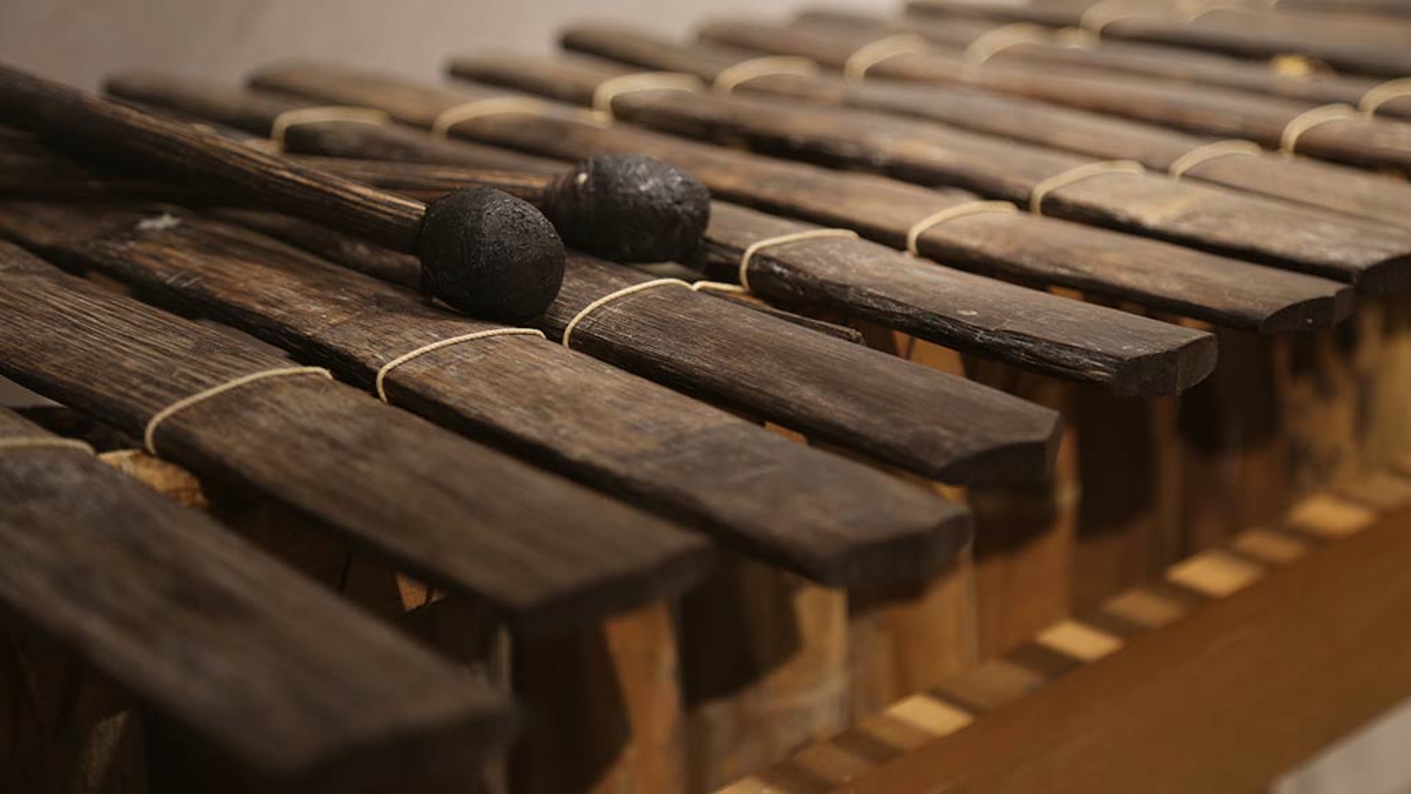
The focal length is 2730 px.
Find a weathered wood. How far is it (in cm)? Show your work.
Pixel: (897, 292)
Endpoints: (153, 90), (1202, 370)
Apparent size = √((1202 − 153)² + (370 − 90)²) = 1086 px
True size ≈ 27.3 cm
Depth = focal length × true size / apparent size = 2730 × 27.3 / 1086 = 68.6 cm
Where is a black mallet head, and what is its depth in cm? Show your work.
Pixel: (630, 208)
Endpoints: (544, 200), (708, 217)
Apparent size = √((708 − 544)² + (217 − 200)²) = 165 px
True size ≈ 4.3 cm
Depth = focal length × true size / apparent size = 2730 × 4.3 / 165 = 71.1 cm
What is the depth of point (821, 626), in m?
0.839
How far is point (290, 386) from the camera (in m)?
0.633
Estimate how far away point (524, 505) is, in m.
0.576
